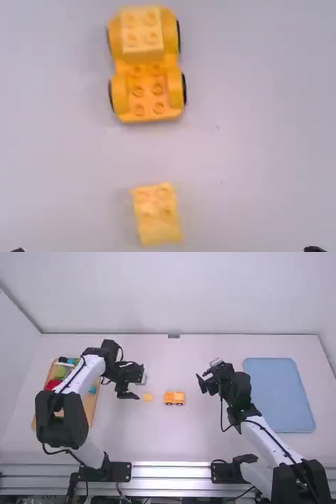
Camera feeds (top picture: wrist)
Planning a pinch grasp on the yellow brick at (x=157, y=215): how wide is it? 1.3 in
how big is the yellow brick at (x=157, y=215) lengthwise 1.8 in
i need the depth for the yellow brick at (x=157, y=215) 8.3 in
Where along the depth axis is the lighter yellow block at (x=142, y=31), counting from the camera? 8.5 in
